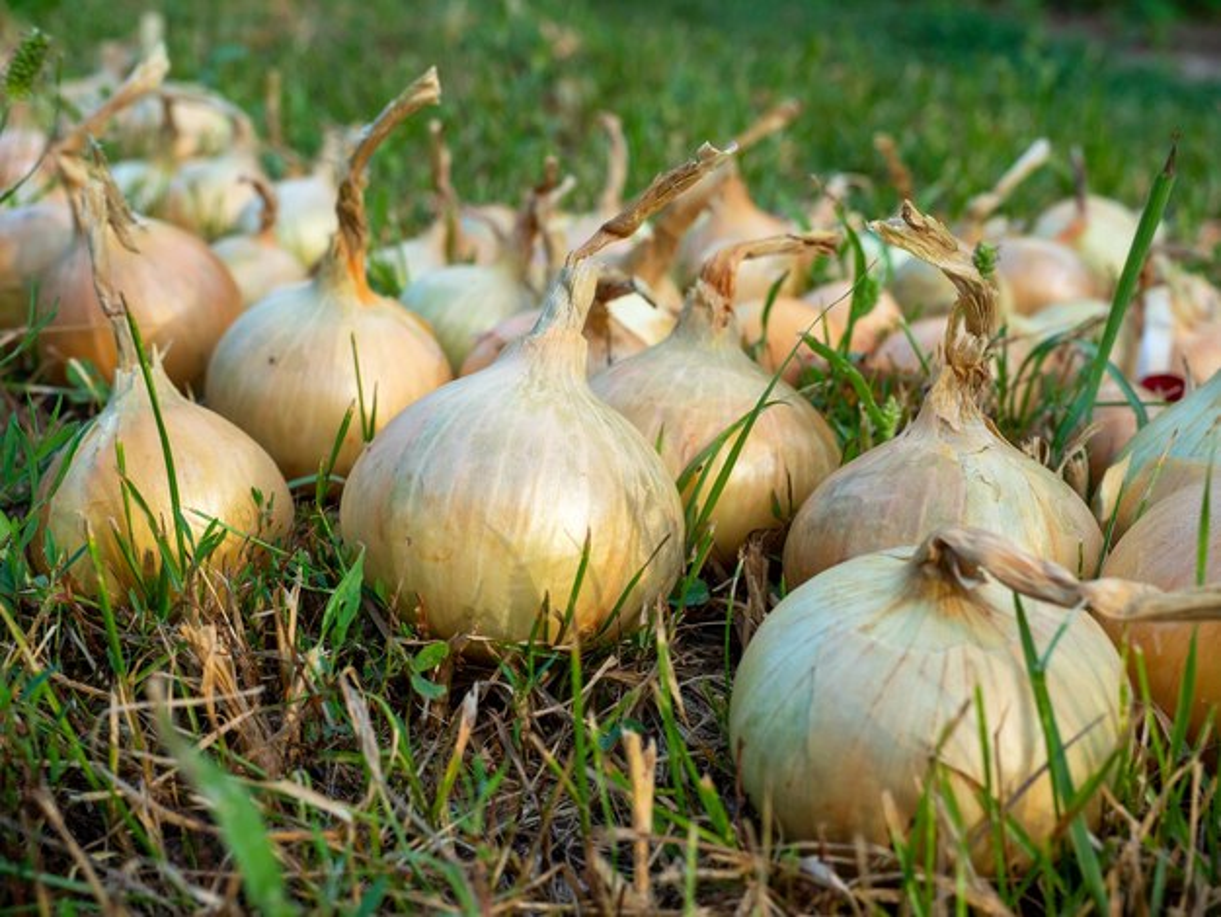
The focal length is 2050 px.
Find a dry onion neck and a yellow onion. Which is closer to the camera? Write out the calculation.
Dry onion neck: pixel (357, 178), depth ~ 60.8 cm
Yellow onion: pixel (523, 484), depth ~ 49.7 cm
Comparison: 49.7 < 60.8
Closer: yellow onion
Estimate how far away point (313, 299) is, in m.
0.616
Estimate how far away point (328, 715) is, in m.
0.490
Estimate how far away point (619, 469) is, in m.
0.509
